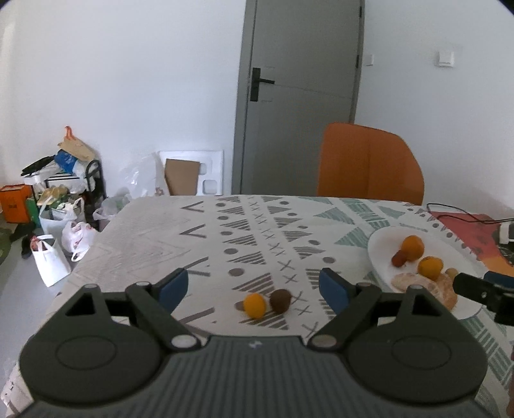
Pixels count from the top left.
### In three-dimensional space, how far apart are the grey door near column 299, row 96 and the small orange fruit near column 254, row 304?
1601 millimetres

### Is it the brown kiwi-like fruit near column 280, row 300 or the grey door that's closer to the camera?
the brown kiwi-like fruit

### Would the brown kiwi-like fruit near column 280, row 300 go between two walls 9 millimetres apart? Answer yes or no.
no

